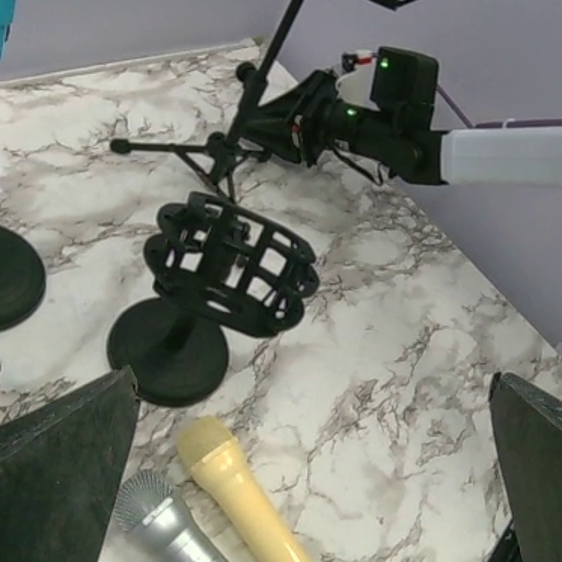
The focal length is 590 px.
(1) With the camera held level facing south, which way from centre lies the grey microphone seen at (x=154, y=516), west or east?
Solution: east
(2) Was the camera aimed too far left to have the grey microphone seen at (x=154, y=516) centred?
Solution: no
